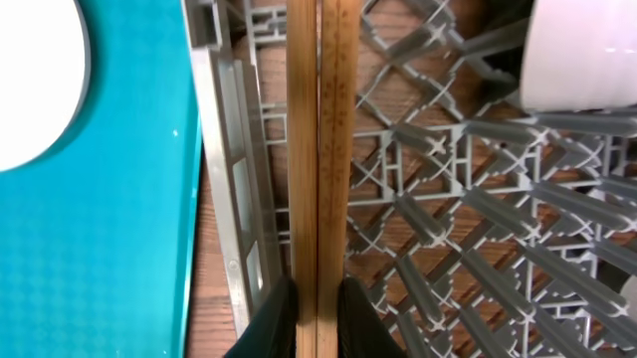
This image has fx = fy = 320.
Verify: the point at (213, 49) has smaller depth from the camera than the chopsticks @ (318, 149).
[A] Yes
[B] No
B
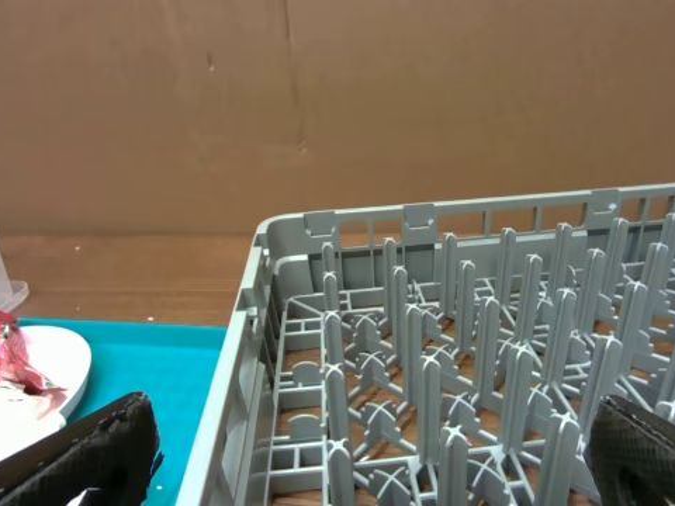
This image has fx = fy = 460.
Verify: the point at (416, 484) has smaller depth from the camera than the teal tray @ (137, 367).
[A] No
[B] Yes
B
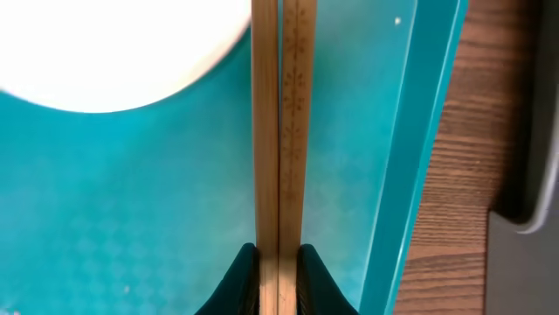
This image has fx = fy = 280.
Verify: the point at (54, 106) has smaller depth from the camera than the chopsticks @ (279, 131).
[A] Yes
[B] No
B
